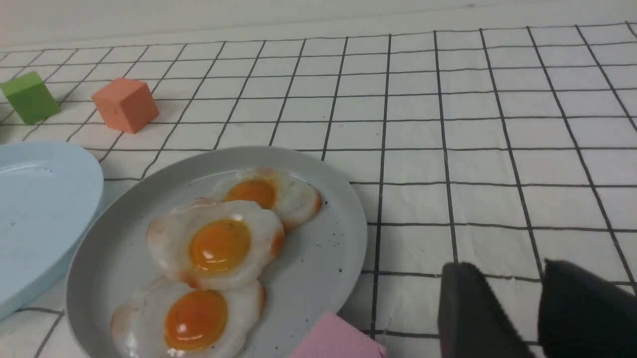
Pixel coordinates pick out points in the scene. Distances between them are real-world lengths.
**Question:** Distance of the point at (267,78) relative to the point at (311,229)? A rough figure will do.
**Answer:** 217 mm

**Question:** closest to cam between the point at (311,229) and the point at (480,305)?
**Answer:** the point at (480,305)

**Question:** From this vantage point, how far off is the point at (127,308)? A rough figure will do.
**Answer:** 268 mm

